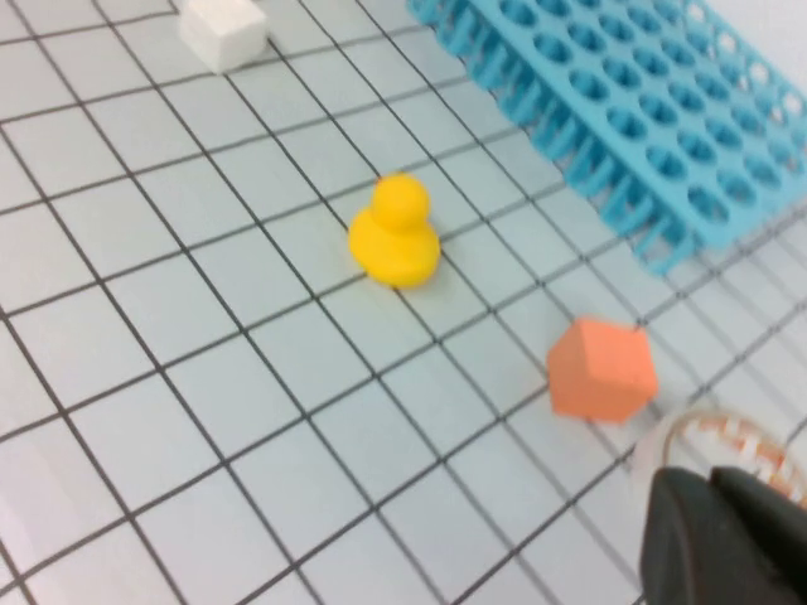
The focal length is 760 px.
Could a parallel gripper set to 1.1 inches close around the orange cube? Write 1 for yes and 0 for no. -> 0
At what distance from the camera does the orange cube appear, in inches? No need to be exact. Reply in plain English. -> The depth of the orange cube is 14 inches.
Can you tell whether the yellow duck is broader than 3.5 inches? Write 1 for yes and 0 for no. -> 0
